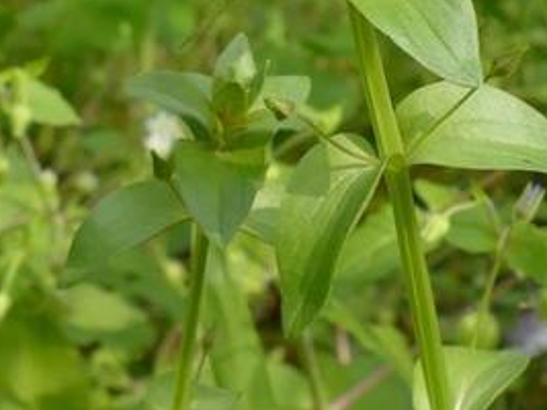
[request] Give me the depth of pixel (353, 402). Measure in cm. Answer in JSON.
[reply] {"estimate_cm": 34.9}
[request] What distance separates the opposite green leaf near (320, 222) from the camera? Measure in cm. Answer in JSON.
[reply] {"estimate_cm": 24.8}
[request] Let me know the depth of pixel (414, 136). Measure in cm. Answer in JSON.
[reply] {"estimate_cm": 25.9}
